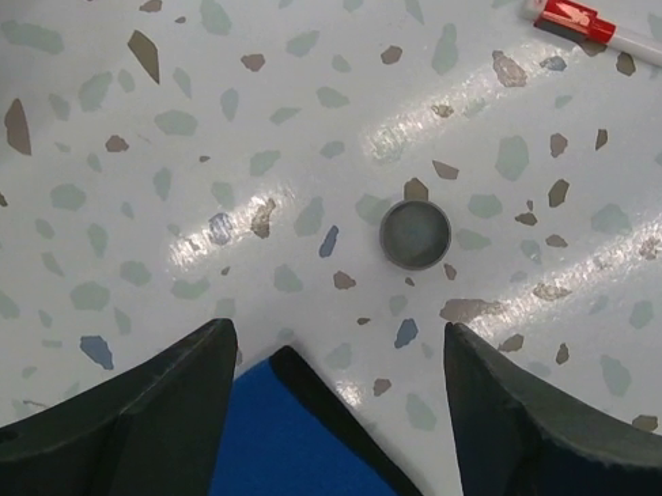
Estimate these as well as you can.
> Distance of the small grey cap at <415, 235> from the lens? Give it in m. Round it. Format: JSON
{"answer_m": 0.25}
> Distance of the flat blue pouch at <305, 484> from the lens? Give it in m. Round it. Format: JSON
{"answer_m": 0.26}
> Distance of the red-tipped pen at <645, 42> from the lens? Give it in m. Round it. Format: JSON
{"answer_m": 0.24}
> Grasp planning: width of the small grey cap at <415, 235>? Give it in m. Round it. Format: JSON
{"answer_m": 0.03}
